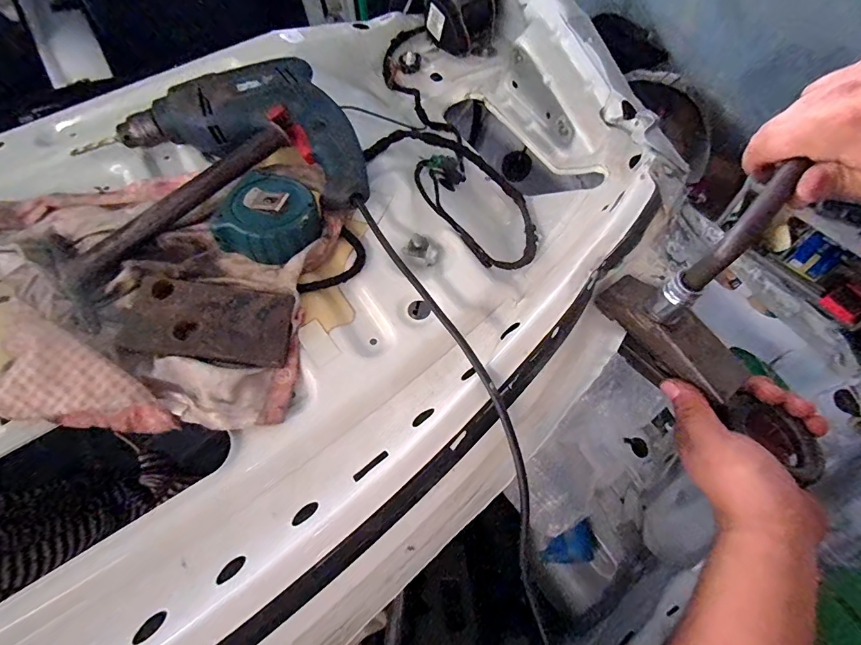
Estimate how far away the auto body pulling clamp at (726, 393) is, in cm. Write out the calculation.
Endpoints: (609, 286), (808, 485)
Actual size ≈ 23.4 cm
Size in the image = √((808 − 609)² + (485 − 286)²) = 281 px
Focal length ≈ 420 px
Depth = focal length × actual size ÷ size in the image = 420 × 23.4 ÷ 281 = 35.0 cm
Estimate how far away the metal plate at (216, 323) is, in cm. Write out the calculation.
Endpoints: (119, 313), (292, 332)
Actual size ≈ 13.9 cm
Size in the image = √((292 − 119)² + (332 − 313)²) = 174 px
Depth = focal length × actual size ÷ size in the image = 420 × 13.9 ÷ 174 = 33.6 cm
